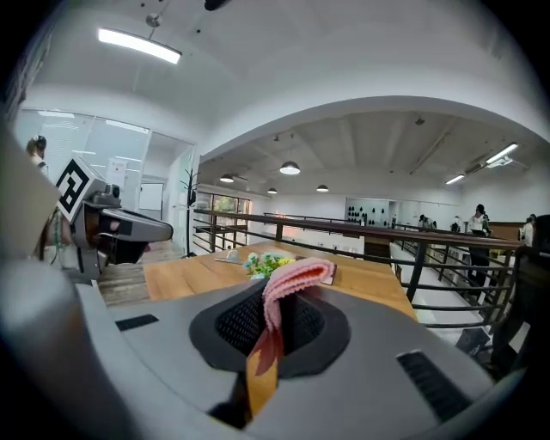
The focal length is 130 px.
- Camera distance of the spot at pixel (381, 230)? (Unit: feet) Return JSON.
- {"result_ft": 2.7}
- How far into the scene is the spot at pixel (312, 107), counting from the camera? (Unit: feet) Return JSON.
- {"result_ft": 3.6}
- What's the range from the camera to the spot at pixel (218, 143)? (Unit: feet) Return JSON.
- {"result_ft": 6.8}
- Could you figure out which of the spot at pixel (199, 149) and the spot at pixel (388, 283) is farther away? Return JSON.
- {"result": "spot at pixel (199, 149)"}
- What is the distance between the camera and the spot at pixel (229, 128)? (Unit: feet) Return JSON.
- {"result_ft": 6.3}
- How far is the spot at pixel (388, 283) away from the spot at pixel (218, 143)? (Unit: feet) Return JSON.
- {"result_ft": 9.2}
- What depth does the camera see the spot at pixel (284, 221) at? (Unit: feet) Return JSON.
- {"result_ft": 4.4}
